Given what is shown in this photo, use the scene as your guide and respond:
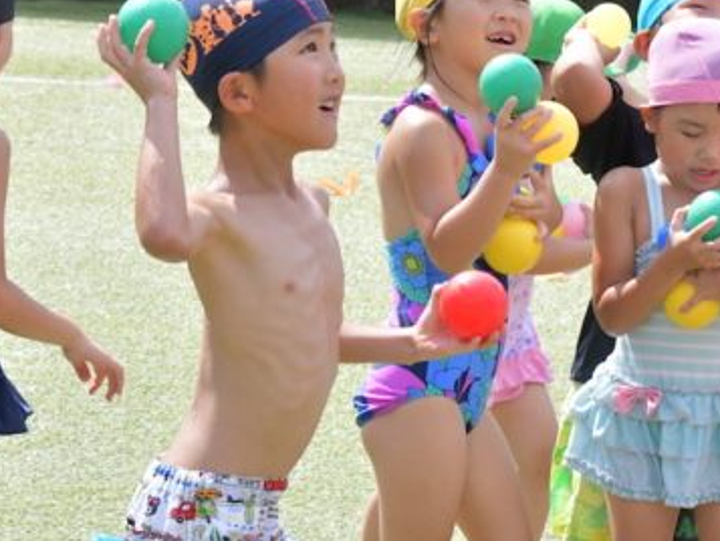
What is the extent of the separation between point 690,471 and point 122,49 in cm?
170

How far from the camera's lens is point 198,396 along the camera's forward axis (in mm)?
5479

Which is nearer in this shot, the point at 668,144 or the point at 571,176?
the point at 668,144

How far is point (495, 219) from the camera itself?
5849 mm

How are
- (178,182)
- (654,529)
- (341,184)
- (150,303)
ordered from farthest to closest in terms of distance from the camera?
1. (341,184)
2. (150,303)
3. (654,529)
4. (178,182)

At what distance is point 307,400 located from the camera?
5541 mm

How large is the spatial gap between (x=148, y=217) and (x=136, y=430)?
5.26m

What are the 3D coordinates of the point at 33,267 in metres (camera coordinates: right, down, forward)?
(-1.58, -0.01, 13.91)

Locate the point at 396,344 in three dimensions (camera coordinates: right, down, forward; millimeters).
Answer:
(72, 147, 5738)

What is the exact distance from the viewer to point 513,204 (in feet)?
20.6

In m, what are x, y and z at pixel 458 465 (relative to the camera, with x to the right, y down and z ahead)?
(0.21, 0.42, 6.22)

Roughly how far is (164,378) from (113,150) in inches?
306

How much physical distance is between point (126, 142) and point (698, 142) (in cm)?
1341

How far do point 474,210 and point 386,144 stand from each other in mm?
604

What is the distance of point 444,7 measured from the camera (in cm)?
672

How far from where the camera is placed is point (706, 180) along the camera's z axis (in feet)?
20.9

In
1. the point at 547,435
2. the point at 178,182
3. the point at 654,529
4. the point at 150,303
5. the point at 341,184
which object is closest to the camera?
the point at 178,182

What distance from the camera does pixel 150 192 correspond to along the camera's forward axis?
5.02m

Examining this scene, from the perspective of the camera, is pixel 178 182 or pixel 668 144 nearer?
pixel 178 182

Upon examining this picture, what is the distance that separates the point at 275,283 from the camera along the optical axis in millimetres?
5430

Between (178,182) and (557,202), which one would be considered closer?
(178,182)

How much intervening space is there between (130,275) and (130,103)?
7956mm

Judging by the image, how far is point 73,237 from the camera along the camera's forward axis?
15.1 metres
